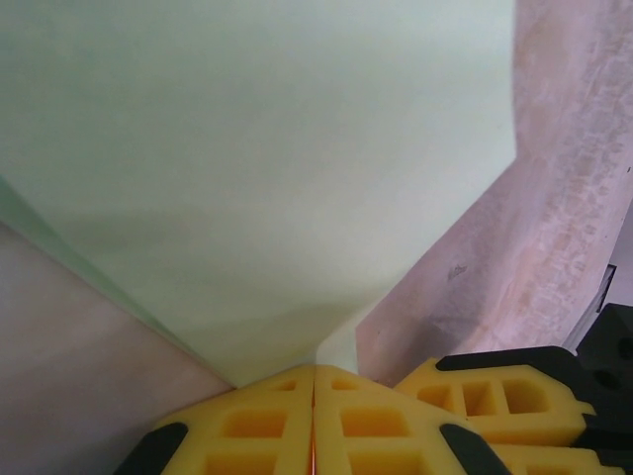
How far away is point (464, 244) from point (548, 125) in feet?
0.23

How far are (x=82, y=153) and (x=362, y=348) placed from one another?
0.282ft

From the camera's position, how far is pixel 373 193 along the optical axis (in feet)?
0.29

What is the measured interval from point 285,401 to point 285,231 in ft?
0.10

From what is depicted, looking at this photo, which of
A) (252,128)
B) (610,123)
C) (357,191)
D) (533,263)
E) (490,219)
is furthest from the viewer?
(610,123)

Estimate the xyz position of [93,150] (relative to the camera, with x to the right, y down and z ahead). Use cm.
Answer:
(-2.6, -1.1, 4.6)

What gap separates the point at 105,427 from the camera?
60mm

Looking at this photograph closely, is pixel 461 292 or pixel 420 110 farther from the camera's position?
pixel 461 292

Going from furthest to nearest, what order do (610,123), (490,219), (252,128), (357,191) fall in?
(610,123), (490,219), (357,191), (252,128)

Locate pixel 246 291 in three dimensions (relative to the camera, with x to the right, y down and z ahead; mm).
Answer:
(-11, 9, 71)

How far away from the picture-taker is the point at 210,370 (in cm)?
7.1

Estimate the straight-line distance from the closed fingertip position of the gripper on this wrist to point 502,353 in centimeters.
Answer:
5.3

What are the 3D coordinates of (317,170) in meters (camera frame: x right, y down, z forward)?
(0.001, -0.013, 0.074)

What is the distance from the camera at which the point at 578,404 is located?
0.09m

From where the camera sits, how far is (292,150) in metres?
0.07

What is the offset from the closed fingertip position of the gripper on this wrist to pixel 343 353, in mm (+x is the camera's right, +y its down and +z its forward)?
(8, -5, 9)

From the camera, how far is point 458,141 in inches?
4.27

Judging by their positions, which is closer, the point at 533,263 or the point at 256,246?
the point at 256,246

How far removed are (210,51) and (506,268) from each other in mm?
172

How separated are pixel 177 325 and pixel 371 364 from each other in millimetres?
70

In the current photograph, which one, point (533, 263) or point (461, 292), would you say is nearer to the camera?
point (461, 292)

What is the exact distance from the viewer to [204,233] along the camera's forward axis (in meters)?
0.06

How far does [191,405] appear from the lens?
0.232ft

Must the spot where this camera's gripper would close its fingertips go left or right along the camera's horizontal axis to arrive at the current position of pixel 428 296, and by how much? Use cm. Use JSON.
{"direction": "right", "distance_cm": 3.9}

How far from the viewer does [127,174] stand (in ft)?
0.16

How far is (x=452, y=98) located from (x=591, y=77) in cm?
13.5

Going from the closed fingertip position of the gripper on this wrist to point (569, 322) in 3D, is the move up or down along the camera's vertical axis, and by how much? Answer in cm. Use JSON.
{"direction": "down", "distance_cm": 4.9}
